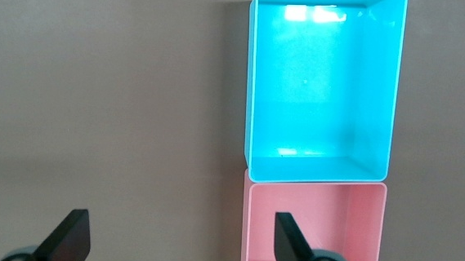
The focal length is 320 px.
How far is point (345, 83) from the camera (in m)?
0.613
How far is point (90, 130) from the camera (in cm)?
60.6
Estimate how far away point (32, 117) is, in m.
0.597
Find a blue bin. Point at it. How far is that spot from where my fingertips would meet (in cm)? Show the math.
Where the fingertips would meet: at (184, 218), depth ≈ 16.4 cm
Blue bin: at (326, 43), depth ≈ 59.9 cm
Forward = object depth - fingertip depth = 59.9 - 16.4 = 43.5 cm
Right of the fingertips ≈ 24.1 cm
Down from the fingertips ≈ -17.5 cm
Distance = sqrt(forward^2 + right^2 + down^2) = sqrt(43.5^2 + 24.1^2 + (-17.5)^2) = 52.7 cm
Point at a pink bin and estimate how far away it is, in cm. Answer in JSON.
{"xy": [338, 216], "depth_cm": 65.4}
